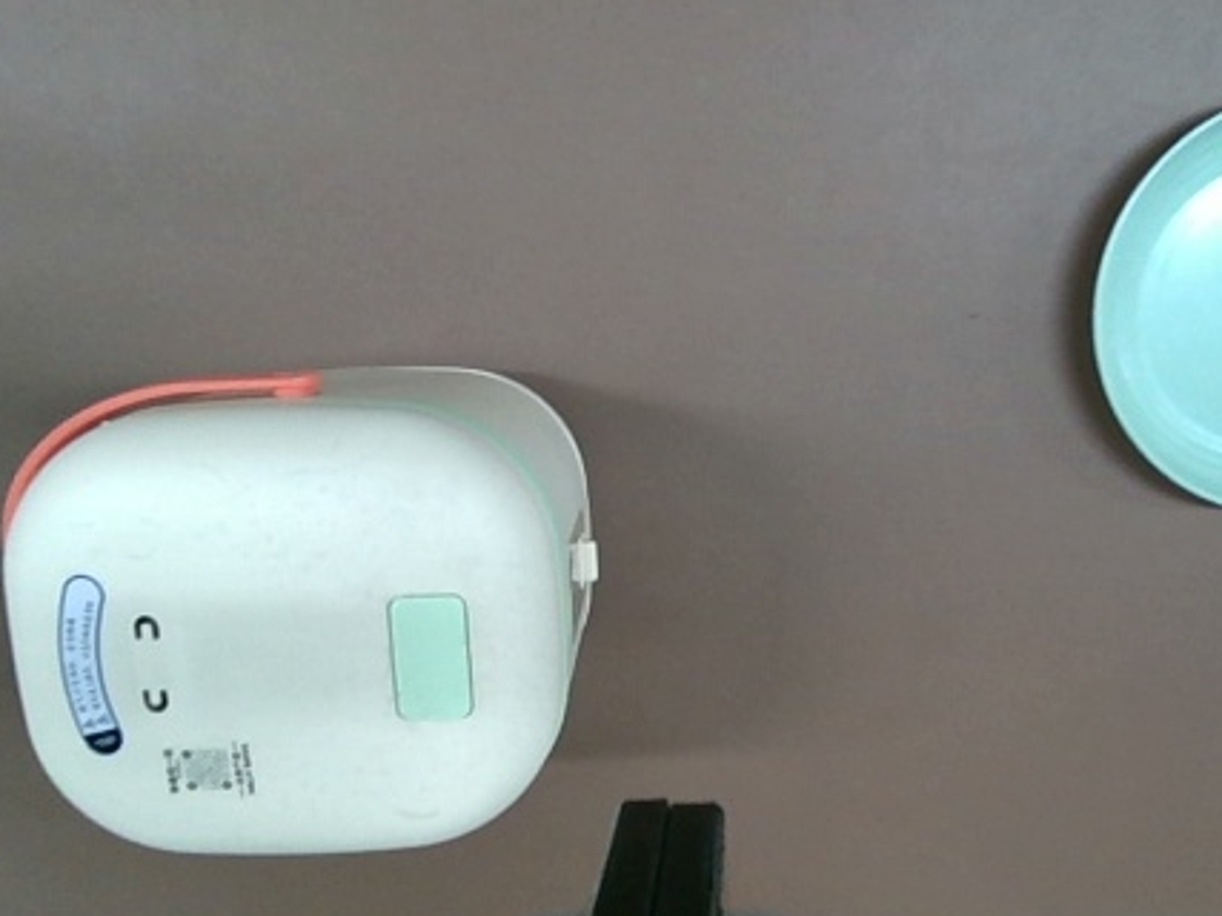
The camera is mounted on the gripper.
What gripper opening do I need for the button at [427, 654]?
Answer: around 26 millimeters
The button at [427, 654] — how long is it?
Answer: around 44 millimeters
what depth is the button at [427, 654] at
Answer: around 364 millimeters
